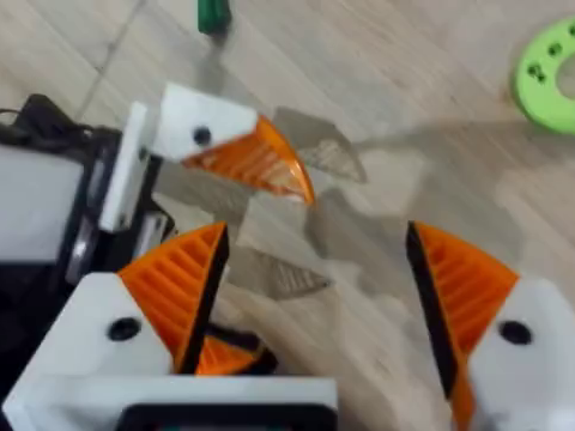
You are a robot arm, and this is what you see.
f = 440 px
### Camera distance of the spot at [262, 134]?
9.1 inches

### What's the camera depth reading for the spot at [428, 339]?
15.9 inches

### how far is the spot at [524, 263] from the spot at [291, 87] in real life
10.1 inches

### Say which is nearer to the lens: the spot at [528, 412] or the spot at [0, 170].
the spot at [528, 412]

